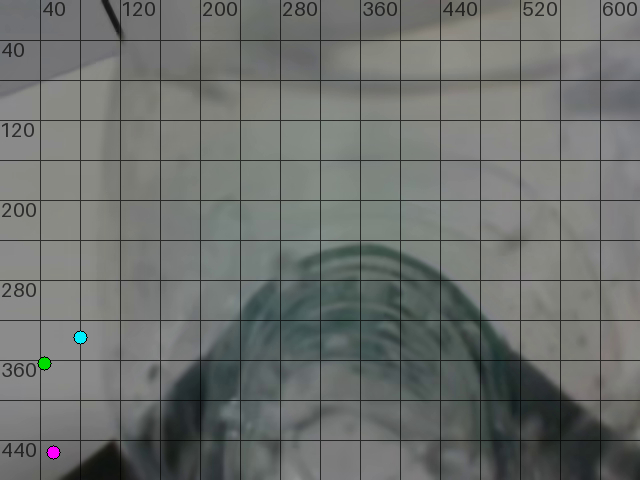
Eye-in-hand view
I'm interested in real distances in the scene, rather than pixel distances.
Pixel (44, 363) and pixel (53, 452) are 0.03m apart.
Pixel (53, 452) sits 0.21m from the camera.
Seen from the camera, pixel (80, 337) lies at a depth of 0.23m.
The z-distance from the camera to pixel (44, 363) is 0.23m.
